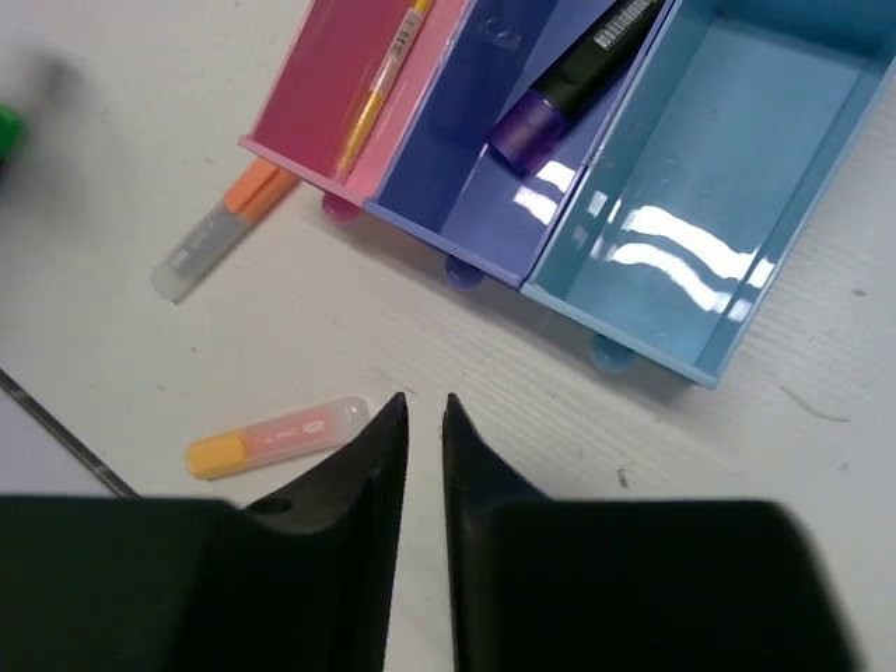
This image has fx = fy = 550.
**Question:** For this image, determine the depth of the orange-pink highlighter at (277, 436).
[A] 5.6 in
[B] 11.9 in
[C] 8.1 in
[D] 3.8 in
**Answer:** [B] 11.9 in

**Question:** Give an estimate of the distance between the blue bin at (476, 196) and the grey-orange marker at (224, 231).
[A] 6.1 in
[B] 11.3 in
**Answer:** [A] 6.1 in

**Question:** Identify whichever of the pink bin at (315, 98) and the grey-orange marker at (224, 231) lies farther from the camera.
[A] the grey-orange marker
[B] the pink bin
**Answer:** [A] the grey-orange marker

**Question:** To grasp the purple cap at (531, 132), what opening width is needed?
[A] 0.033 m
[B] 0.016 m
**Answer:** [A] 0.033 m

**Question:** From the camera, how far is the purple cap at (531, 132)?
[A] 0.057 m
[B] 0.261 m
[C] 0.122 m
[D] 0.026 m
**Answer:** [B] 0.261 m

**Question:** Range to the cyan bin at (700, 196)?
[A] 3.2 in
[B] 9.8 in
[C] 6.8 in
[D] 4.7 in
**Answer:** [B] 9.8 in

